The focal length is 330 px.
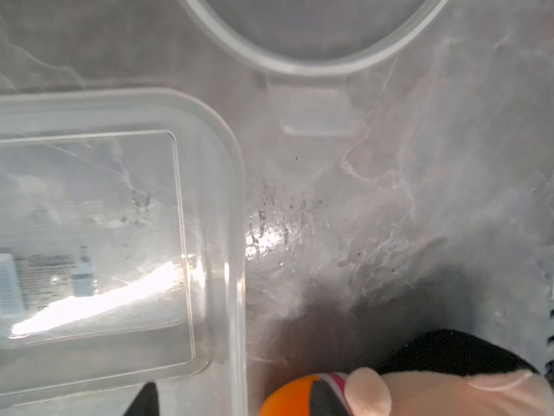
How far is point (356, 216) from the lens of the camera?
204 mm

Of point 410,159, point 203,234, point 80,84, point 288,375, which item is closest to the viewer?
point 80,84

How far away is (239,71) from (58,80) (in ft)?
0.267

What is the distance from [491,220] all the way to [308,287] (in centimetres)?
12.4

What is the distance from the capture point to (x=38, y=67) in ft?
0.422

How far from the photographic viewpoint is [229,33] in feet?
0.487

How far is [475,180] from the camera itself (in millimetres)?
222

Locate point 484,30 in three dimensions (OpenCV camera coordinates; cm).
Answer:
(10.3, -8.4, 19.0)

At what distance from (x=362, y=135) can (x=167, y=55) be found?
107 millimetres

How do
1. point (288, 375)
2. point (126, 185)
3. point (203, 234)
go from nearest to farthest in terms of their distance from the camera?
point (126, 185) → point (203, 234) → point (288, 375)

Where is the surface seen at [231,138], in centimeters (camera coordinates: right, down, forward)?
(-2.4, -3.3, 16.6)

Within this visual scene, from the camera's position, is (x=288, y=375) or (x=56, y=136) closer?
(x=56, y=136)

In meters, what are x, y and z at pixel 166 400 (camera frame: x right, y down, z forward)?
(-0.074, 0.119, 0.209)

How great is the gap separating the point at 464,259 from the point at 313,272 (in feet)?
0.344

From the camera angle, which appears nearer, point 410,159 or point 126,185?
point 126,185

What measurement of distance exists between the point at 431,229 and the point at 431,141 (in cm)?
5.3

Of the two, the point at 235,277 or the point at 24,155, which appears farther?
the point at 235,277

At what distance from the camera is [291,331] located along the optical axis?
21.9 cm

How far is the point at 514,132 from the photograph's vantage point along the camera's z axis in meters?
0.219

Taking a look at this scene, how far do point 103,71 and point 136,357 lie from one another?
0.152 m

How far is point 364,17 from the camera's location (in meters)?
0.167

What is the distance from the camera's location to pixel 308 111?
17.4cm

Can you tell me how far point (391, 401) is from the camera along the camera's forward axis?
0.640 feet
